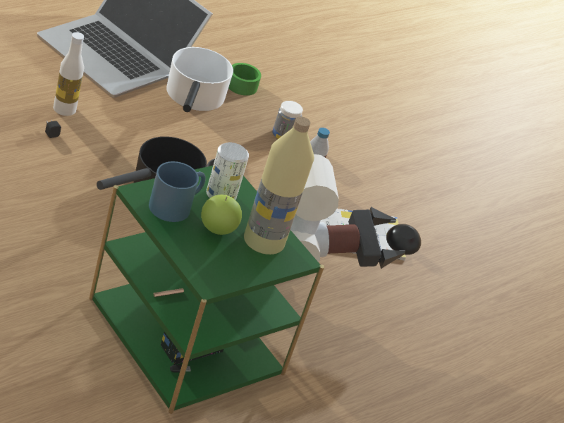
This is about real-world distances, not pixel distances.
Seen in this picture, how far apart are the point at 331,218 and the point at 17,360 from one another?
0.963 meters

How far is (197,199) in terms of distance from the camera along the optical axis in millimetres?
2749

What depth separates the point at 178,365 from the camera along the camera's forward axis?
9.174 ft

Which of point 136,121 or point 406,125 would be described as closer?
point 136,121

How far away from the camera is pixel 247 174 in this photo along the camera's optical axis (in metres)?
3.406

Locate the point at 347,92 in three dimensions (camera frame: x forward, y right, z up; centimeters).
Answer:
(382.6, 19.1, 34.9)

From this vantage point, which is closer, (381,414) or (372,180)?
(381,414)

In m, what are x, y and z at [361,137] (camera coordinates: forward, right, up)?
(3.669, 0.223, 0.209)

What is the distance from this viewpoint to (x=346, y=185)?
3480 millimetres

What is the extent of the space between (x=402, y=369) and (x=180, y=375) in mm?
596

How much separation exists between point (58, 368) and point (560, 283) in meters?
1.366

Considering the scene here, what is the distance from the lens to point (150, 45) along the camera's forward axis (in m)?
3.692

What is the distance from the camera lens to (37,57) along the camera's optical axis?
3.570 meters

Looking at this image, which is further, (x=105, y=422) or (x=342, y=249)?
(x=342, y=249)

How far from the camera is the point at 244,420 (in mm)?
2756

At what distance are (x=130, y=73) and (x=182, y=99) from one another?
17.2cm

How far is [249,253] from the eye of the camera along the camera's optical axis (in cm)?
266.0
